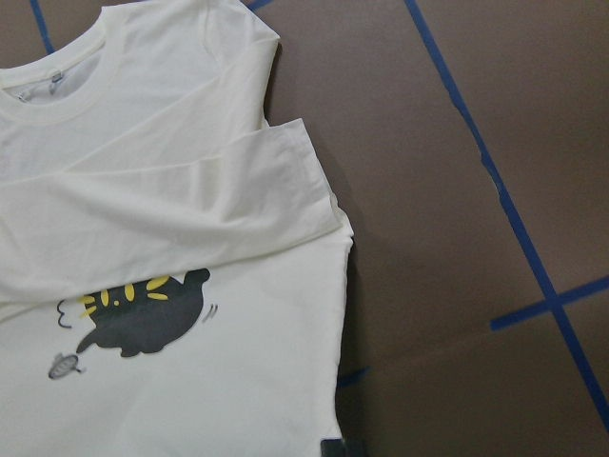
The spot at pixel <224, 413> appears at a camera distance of 15.5 inches.
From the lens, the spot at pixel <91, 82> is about 19.7 inches away.
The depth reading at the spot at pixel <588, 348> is 15.0 inches.
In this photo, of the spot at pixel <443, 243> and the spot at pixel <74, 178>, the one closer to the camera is the spot at pixel <443, 243>.
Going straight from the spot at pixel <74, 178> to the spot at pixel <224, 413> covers 12.0 inches.
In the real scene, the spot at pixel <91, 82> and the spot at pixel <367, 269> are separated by 14.7 inches, point to point.
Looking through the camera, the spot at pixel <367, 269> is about 16.7 inches away.
